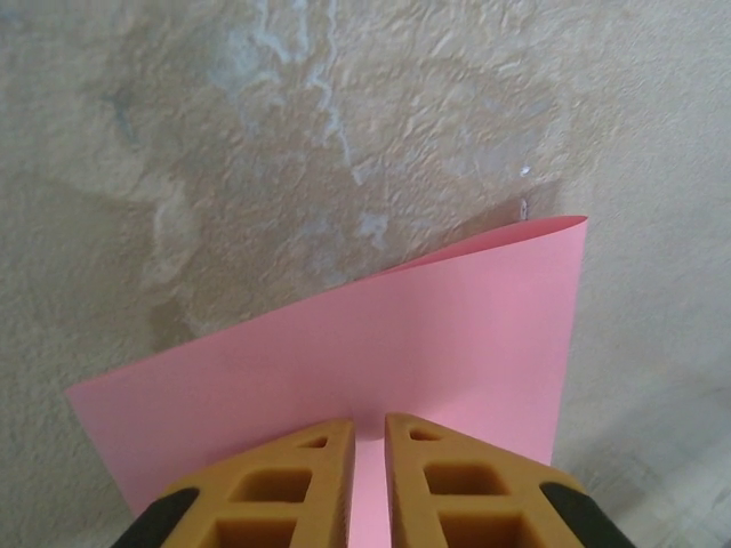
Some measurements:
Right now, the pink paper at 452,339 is 2.7cm from the gripper tips.
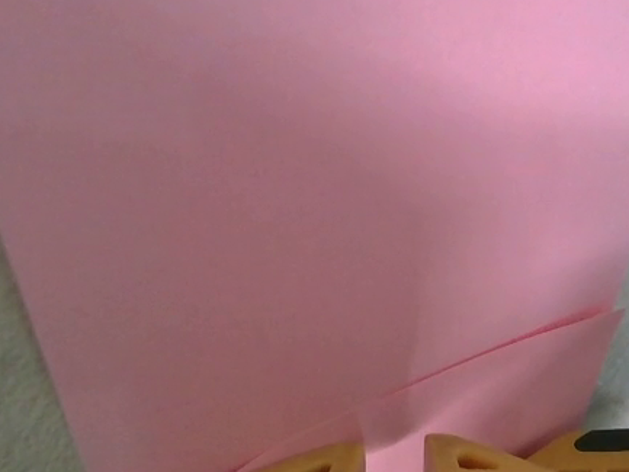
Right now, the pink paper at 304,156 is 5.5cm from the gripper tips.
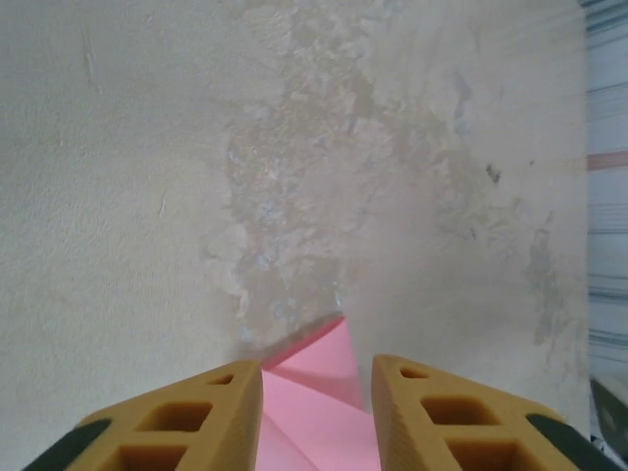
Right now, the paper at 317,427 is 16.9cm from the gripper tips.
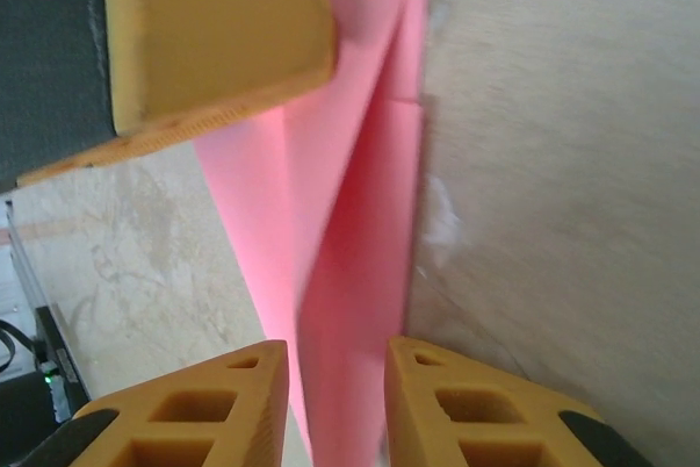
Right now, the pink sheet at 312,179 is 4.1cm from the gripper tips.
